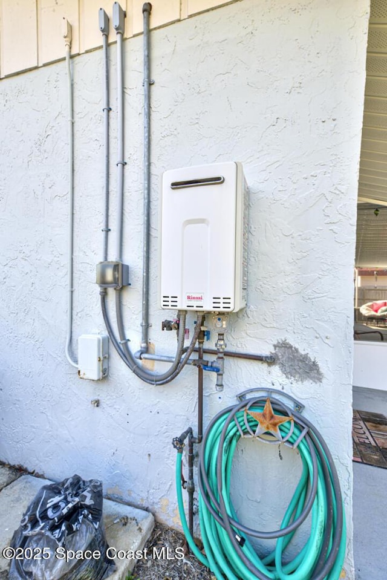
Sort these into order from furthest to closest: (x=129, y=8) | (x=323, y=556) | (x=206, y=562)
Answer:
(x=129, y=8)
(x=206, y=562)
(x=323, y=556)

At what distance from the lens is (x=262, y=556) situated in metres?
1.28

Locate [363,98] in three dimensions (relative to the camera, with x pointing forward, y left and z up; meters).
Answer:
(1.11, -0.72, 0.81)

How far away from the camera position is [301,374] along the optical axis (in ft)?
3.98

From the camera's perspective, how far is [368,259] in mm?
5922

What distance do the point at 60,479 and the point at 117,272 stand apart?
1479 mm

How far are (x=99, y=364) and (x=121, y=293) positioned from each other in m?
0.44

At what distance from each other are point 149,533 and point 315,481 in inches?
39.2

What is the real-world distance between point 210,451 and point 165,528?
2.25ft

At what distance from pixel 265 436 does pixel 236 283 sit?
74 cm

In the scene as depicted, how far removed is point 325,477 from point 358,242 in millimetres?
5580

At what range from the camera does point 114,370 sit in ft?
5.20

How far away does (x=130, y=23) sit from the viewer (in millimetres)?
1494

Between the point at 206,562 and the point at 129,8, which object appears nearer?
the point at 206,562

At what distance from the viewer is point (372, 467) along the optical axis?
2041 mm

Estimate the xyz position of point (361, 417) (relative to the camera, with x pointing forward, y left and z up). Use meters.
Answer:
(2.90, -1.86, -1.41)

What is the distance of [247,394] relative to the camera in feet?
4.24

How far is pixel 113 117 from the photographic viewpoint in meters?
1.57

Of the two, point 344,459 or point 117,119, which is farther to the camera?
point 117,119

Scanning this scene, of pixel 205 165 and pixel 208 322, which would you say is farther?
pixel 208 322

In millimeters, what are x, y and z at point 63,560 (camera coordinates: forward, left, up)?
(1063, 529, -1102)

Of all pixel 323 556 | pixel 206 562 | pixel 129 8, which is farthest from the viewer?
pixel 129 8

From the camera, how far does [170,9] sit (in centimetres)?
140
